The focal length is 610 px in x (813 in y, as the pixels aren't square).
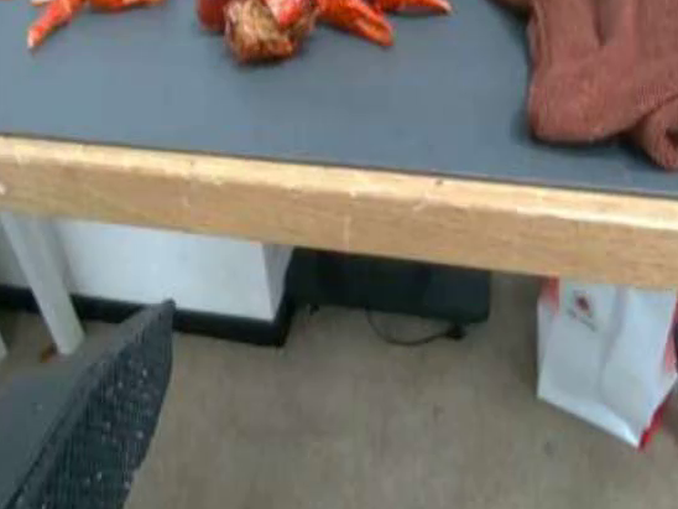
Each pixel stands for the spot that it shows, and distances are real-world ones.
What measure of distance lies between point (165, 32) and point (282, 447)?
0.86m

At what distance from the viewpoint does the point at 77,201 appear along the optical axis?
0.27 metres

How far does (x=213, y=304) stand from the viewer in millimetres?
1272

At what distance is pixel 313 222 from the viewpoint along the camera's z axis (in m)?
0.24

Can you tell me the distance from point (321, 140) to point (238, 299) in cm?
101.9

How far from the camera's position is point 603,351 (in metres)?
1.01

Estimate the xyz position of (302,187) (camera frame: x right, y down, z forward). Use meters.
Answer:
(-0.014, -0.019, 0.236)

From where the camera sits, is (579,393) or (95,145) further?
(579,393)

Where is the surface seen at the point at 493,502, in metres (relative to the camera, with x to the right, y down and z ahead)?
(0.263, 0.320, 1.011)

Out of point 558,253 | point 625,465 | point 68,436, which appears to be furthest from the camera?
point 625,465

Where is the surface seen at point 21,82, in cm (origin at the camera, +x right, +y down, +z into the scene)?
(-15.7, -6.3, 30.7)

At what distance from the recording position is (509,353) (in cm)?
119.0

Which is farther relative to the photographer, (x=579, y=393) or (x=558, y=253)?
(x=579, y=393)

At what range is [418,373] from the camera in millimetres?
1185

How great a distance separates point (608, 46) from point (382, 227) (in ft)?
0.34

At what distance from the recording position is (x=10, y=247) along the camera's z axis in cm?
131.1

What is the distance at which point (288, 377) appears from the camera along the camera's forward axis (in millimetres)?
1213

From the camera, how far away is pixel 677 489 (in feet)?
3.24

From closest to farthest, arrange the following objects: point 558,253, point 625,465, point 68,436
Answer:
point 68,436
point 558,253
point 625,465

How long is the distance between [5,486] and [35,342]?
140.9cm

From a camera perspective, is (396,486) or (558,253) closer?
(558,253)

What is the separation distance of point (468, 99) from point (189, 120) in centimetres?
12.3

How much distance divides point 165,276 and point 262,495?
413 mm
